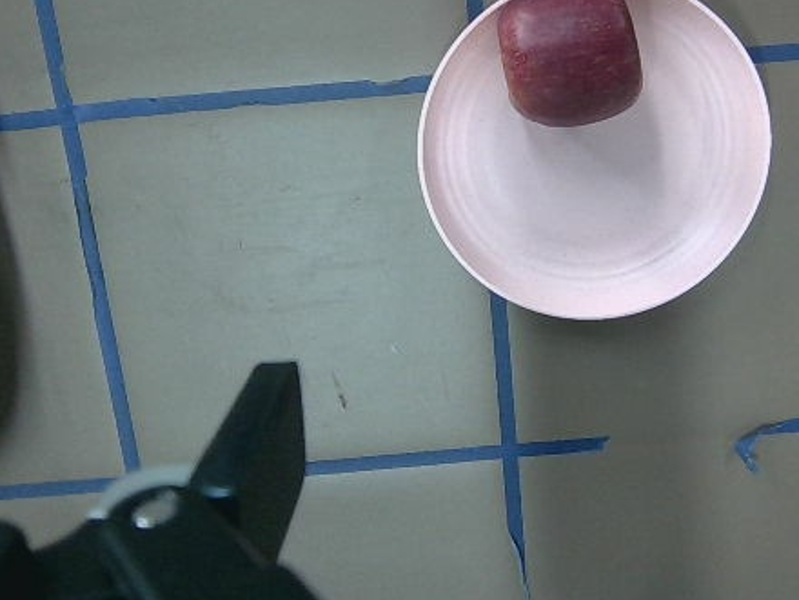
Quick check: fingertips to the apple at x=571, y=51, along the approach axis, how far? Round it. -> about 26 cm
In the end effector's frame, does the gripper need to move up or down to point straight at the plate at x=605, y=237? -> down
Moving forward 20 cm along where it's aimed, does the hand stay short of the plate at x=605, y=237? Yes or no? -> yes
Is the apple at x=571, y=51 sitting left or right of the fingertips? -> right
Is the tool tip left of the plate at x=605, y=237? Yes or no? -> yes
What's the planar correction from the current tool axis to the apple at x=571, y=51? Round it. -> 2 cm right; 5 cm up
